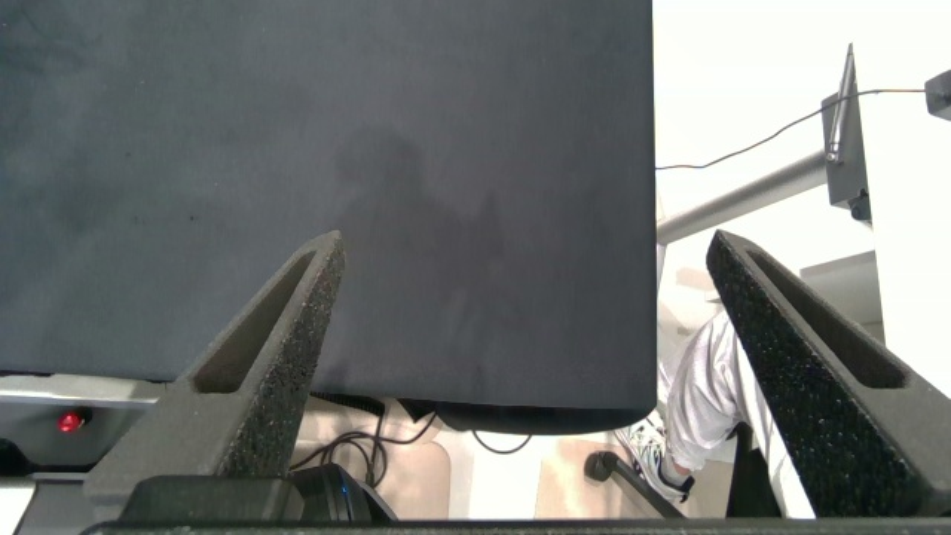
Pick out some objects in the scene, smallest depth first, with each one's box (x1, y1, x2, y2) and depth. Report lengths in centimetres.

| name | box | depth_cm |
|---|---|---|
| black flat monitor | [0, 0, 657, 413] | 39.7 |
| red emergency stop button | [58, 410, 88, 432] | 70.3 |
| black cable | [288, 413, 437, 487] | 102.3 |
| white sneaker | [615, 410, 694, 502] | 111.3 |

